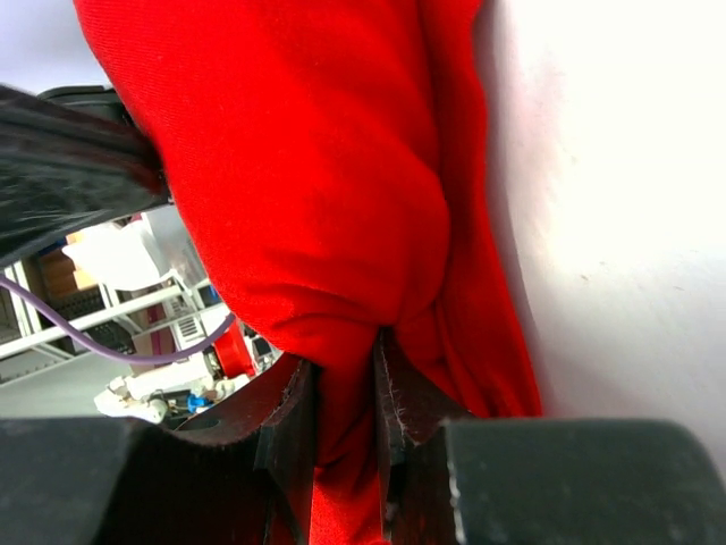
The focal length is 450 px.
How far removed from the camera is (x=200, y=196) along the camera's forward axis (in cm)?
10.6

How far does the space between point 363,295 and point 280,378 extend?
0.103 ft

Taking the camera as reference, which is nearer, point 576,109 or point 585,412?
point 576,109

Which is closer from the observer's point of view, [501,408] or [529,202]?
[529,202]

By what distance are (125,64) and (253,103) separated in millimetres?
29

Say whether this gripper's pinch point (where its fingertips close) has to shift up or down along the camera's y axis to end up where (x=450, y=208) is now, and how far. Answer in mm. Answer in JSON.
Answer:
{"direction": "up", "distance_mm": 38}

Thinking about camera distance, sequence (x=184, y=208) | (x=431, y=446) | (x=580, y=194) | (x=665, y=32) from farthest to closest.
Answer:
(x=184, y=208), (x=580, y=194), (x=665, y=32), (x=431, y=446)

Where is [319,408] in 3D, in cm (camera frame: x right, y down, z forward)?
(-1.2, 3.6, 12.1)

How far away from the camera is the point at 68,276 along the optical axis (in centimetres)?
190.3

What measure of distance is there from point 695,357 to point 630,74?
0.049m

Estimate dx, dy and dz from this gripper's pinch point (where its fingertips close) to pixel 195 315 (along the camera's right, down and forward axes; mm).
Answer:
(-703, 145, 1721)

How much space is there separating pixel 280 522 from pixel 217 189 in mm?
72

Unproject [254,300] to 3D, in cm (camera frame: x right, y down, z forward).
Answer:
(-2.8, 0.6, 11.3)

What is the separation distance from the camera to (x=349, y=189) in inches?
4.15

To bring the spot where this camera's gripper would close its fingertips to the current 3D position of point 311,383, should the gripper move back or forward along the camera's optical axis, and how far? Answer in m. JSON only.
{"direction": "back", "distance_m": 0.038}

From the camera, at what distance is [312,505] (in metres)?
0.127

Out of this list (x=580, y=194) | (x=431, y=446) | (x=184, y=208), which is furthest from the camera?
(x=184, y=208)

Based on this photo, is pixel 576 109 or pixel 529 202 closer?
pixel 576 109

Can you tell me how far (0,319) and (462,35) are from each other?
2360mm

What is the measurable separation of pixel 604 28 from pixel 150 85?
0.294 ft

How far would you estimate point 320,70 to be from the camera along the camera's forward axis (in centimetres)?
9.6

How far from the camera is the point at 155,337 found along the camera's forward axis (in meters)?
1.981

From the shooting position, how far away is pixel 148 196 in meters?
0.111

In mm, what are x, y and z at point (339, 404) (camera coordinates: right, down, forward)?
(-7, 35, 121)

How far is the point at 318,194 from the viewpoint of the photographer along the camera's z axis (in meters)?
0.103

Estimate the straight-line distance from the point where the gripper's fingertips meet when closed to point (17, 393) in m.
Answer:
2.465

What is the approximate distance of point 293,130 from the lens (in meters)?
0.098
